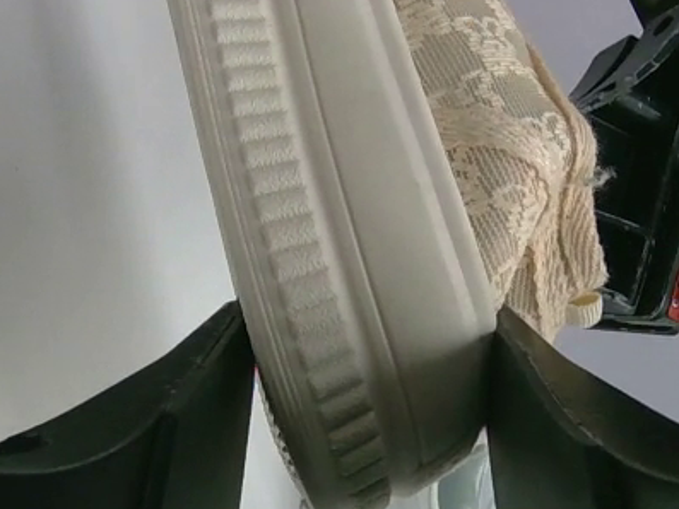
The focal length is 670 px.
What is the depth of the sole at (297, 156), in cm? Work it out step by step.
Actual size ~ 4.3 cm
Edges: (210, 181), (432, 118)
Size in pixels = sqrt((432 - 210)**2 + (181 - 118)**2) = 231 px
Depth = focal length * actual size / size in pixels = 670 * 4.3 / 231 = 12.5 cm
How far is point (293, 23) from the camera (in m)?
0.126
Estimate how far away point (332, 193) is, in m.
0.122
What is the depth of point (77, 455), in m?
0.069
